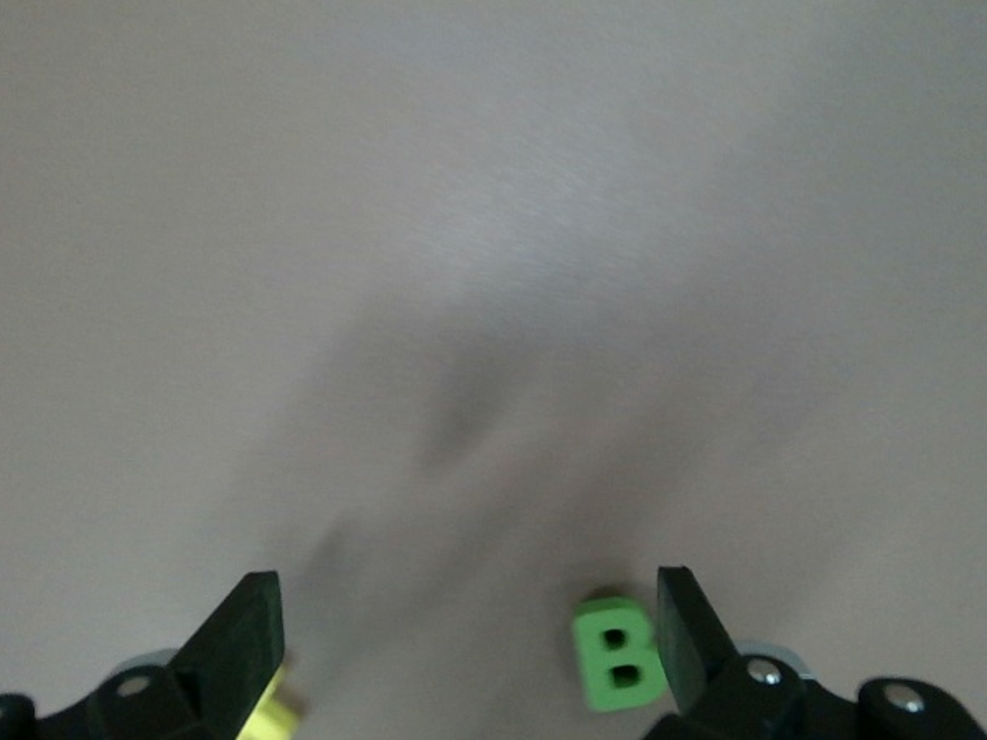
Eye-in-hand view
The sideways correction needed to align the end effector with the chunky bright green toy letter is 0.04m right.
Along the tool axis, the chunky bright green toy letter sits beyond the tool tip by 0.03m.
